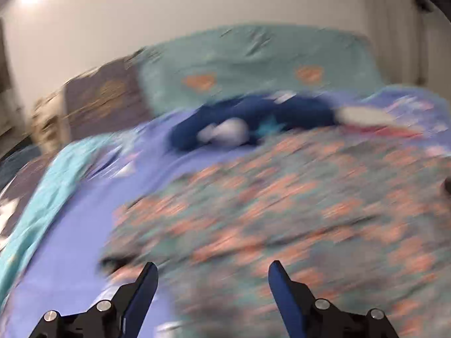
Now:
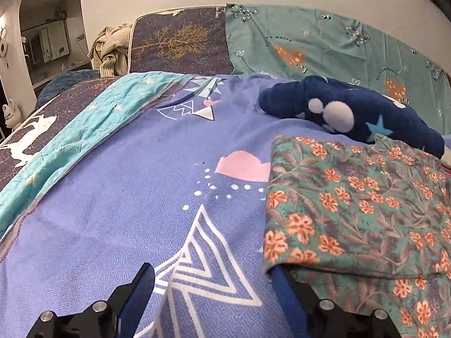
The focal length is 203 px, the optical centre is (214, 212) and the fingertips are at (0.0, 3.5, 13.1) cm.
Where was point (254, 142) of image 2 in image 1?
[155, 184]
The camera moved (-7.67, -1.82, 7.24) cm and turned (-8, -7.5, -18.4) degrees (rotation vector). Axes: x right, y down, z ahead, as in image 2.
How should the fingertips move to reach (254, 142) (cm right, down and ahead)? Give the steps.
Match in image 1: (155, 184)
Lens distortion: too large to triangulate
Depth ≈ 23.3 cm
Right of the camera ≈ 4.8 cm
Down from the camera ≈ -8.6 cm
From the fingertips = (right, down, depth) - fingertips = (4.8, -8.6, 23.3) - (0.0, 3.5, 13.1) = (4.8, -12.1, 10.2) cm
Is that point where the fingertips would close? no
